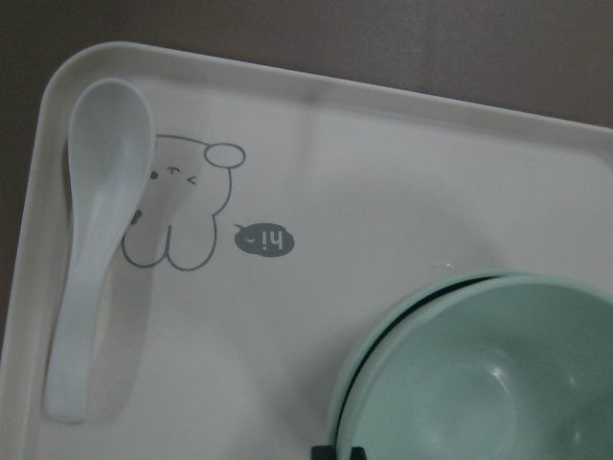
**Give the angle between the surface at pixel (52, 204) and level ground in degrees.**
approximately 22 deg

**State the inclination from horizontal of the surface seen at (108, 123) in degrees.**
approximately 20 deg

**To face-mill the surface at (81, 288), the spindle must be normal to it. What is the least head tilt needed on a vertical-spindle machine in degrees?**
approximately 3 deg

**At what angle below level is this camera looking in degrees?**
approximately 81 deg

